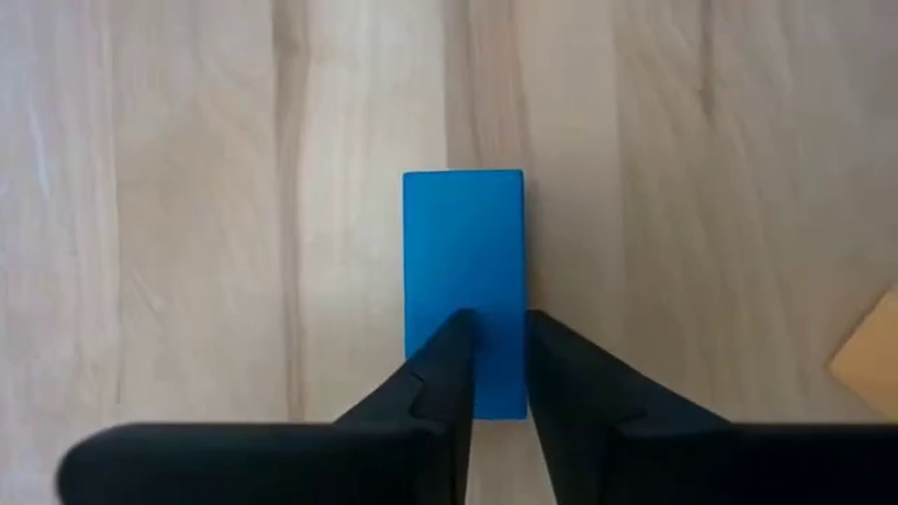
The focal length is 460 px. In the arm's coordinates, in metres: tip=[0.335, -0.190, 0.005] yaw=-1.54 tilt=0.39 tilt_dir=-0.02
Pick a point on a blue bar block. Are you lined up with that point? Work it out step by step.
Blue bar block: at (463, 281)
Where the gripper would land: (494, 335)
Gap right in the picture ~ -0.008 m
Gap up in the picture ~ 0.013 m
Picture right, in the arm's axes = (cos(yaw), sin(yaw)) = (cos(-1.54), sin(-1.54)) = (0.031, -1.000)
Picture up, in the arm's axes = (-sin(yaw), cos(yaw)) = (1.000, 0.031)
Move = gap right * picture right + gap up * picture up = -0.008 * (0.031, -1.000) + 0.013 * (1.000, 0.031) = (0.013, 0.008) m
Goal = tip + move = (0.335, -0.190) + (0.013, 0.008) = (0.348, -0.182) m
Length of the move = sqrt(0.013**2 + 0.008**2) = 0.015 m
Lined up (within 0.02 m)? 0.015 < 0.02, so yes
